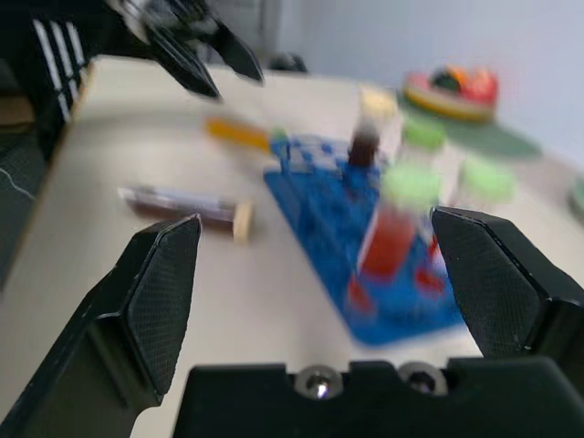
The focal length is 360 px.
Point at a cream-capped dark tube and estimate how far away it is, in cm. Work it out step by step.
Pixel: (159, 203)
Edges: (126, 202), (251, 224)
Span in the image = √((251 − 126)² + (224 − 202)²) = 127 px
Actual span ≈ 10.8 cm
Depth = focal length × actual span / span in the image = 360 × 10.8 / 127 = 30.6 cm
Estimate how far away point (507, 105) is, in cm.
72.4
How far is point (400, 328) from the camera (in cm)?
26.0
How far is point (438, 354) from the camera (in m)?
0.251
